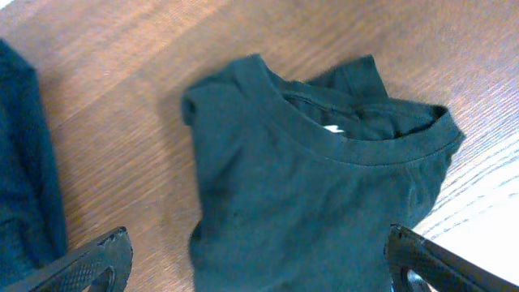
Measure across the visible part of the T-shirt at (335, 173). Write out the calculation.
Actual size ≈ 17.8 cm
Edge pixels: (197, 173), (445, 173)
Apparent size = 445 - 197 = 248 px
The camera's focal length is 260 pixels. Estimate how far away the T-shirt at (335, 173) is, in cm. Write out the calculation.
Distance from the camera = focal length · actual size / apparent size = 260 · 17.8 / 248 = 18.7 cm
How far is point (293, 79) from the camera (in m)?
0.222
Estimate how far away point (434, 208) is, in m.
0.198
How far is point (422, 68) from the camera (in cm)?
21.0
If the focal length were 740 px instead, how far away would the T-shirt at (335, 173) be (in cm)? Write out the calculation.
Distance from the camera = focal length · actual size / apparent size = 740 · 17.8 / 248 = 53.1 cm
